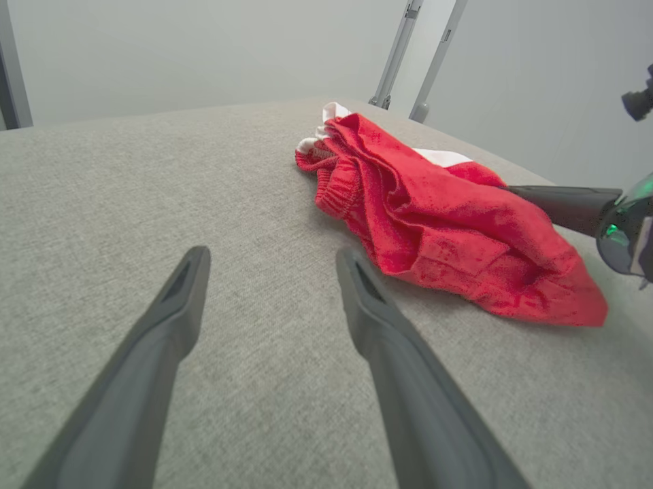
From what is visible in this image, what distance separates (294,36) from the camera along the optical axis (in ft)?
2.44

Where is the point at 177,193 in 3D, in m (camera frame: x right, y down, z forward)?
(-0.092, -0.032, 0.198)

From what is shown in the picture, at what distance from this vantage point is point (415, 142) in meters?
0.41

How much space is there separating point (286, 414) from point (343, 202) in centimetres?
11.1

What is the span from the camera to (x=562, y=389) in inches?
6.82

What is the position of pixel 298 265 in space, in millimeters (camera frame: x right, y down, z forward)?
(-15, 12, 177)

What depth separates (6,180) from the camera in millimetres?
169

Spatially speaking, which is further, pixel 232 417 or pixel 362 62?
pixel 362 62

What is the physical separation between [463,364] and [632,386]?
0.10 metres

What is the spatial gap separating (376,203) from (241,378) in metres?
0.11

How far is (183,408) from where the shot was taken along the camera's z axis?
11.0cm

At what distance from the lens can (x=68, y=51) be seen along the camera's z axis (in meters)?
0.45

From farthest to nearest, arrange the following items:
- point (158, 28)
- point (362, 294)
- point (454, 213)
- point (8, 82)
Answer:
point (158, 28), point (8, 82), point (454, 213), point (362, 294)

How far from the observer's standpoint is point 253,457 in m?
0.11

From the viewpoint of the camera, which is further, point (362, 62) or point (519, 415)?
point (362, 62)

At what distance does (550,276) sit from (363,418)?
0.14 meters

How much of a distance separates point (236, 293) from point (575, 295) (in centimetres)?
18.2

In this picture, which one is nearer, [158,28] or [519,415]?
[519,415]

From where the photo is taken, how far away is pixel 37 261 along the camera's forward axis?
0.437 feet

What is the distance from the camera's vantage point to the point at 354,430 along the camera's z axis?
0.408 feet

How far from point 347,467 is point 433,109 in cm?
110.9

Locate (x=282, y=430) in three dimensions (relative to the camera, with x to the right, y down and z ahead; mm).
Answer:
(-15, 65, 116)

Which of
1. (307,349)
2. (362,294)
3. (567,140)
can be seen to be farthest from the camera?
(567,140)
